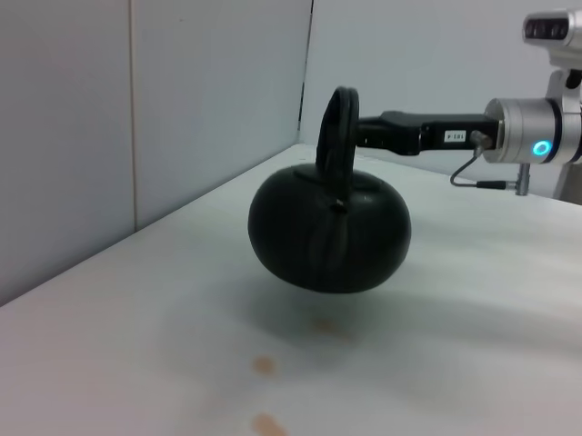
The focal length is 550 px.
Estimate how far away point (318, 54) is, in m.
0.836
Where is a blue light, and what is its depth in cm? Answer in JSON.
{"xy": [542, 147], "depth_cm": 43.5}
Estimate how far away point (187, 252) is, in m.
0.548
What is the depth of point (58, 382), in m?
0.375
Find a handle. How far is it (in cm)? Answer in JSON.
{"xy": [338, 133], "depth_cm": 37.7}
